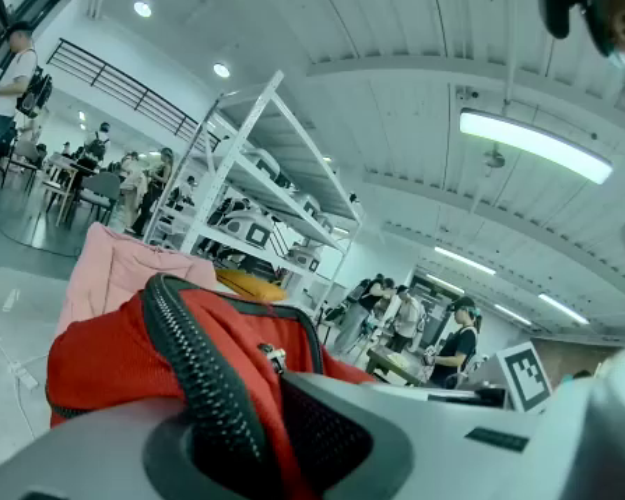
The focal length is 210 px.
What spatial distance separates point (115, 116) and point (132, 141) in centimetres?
79.2

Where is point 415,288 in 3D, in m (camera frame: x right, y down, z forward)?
(2.868, 1.009, 5.654)

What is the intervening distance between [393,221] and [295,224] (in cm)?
328.1

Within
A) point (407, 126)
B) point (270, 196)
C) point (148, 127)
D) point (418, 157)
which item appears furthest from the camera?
point (148, 127)

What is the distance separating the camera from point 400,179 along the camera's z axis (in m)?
3.162

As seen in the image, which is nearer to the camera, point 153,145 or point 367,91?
point 367,91

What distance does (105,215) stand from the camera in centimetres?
185.7

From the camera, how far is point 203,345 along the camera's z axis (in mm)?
74

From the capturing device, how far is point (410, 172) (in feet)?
9.515

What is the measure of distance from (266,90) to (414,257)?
521.3 cm

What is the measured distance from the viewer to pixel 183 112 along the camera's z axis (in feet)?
15.564

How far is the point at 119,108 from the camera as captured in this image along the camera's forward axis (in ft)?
10.970

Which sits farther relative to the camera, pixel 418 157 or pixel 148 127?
pixel 148 127

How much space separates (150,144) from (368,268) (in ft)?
21.887

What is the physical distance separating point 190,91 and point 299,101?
4.743 meters

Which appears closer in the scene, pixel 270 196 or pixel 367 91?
pixel 270 196

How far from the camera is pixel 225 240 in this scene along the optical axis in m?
1.081

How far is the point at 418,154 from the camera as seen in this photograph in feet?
8.052

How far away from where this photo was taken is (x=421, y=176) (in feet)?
9.346

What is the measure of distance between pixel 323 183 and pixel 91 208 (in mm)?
3580

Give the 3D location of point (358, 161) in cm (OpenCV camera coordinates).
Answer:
(73.9, -137.1, 321.8)

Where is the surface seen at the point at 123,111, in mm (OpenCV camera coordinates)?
(-4451, -3682, 3460)

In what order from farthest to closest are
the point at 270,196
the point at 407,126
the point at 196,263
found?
the point at 407,126 → the point at 270,196 → the point at 196,263
